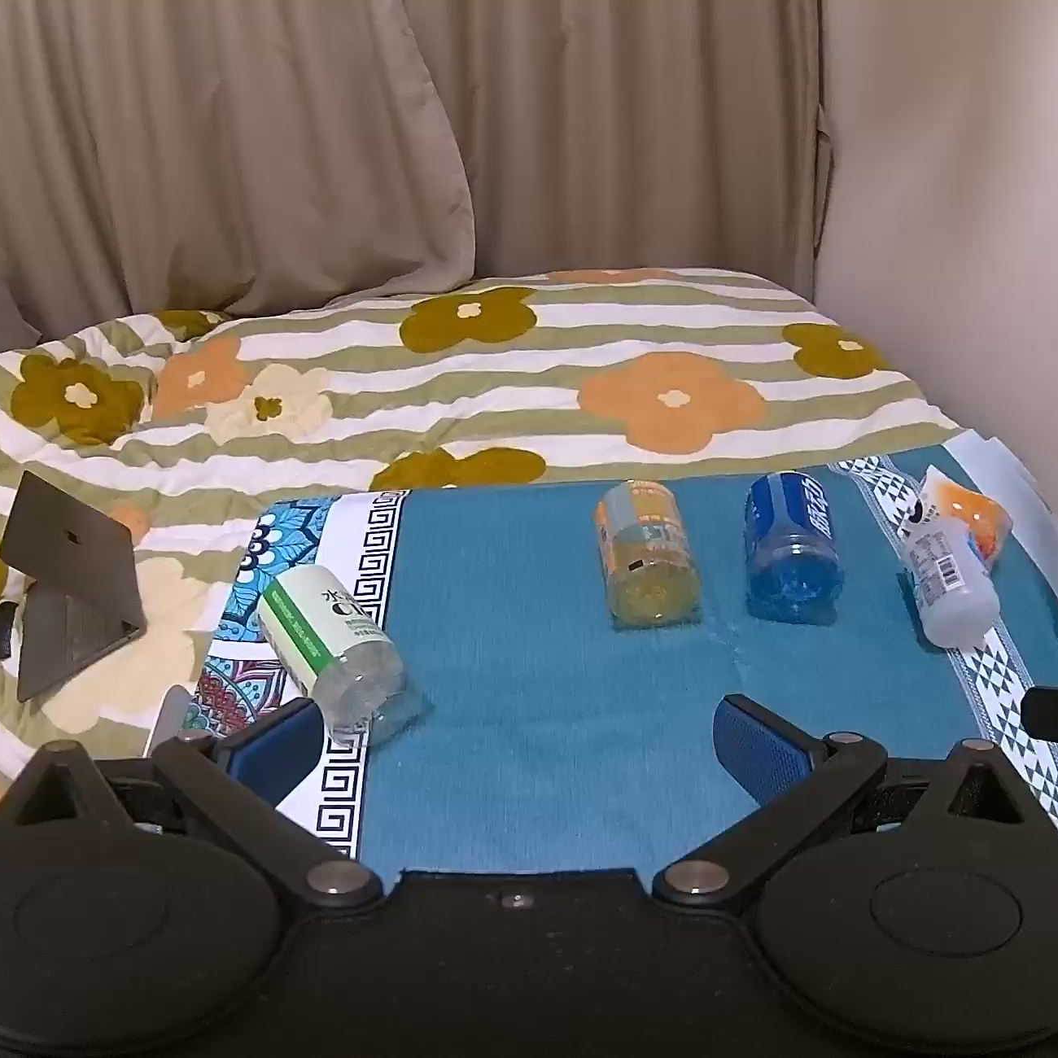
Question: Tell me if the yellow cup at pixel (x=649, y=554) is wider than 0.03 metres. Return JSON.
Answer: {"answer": true}

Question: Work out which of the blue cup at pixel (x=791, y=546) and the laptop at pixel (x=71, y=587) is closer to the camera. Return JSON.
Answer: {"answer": "blue cup"}

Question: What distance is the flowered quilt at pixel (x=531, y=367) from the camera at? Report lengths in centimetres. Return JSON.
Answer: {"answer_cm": 96.6}

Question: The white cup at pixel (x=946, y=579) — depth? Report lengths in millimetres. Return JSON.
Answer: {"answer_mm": 322}

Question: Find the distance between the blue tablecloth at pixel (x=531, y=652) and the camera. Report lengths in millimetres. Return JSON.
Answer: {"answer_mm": 379}

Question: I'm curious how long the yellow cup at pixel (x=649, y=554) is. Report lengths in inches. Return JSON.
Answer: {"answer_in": 3.8}

